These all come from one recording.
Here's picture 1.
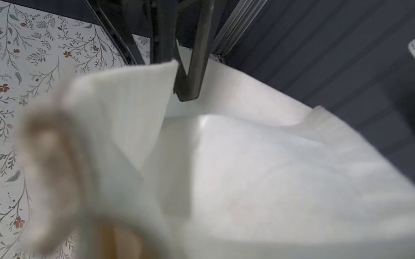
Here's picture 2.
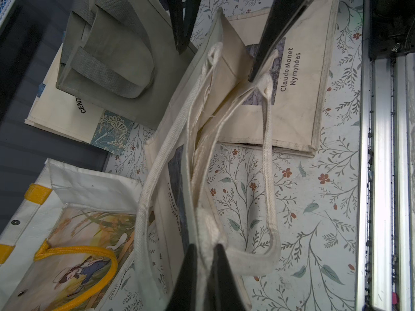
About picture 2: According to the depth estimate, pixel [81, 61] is 32.1 cm from the camera.
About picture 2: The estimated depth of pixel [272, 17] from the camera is 12.5 cm.
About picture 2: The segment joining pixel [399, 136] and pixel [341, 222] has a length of 17.0 cm.
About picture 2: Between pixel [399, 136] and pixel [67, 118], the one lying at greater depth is pixel [67, 118].
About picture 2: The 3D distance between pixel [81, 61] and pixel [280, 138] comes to 42.3 cm.
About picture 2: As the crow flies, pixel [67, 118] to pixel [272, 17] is 57.5 cm.
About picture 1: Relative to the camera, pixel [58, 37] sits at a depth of 54.0 cm.
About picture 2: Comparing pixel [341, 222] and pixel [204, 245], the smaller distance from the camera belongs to pixel [204, 245].
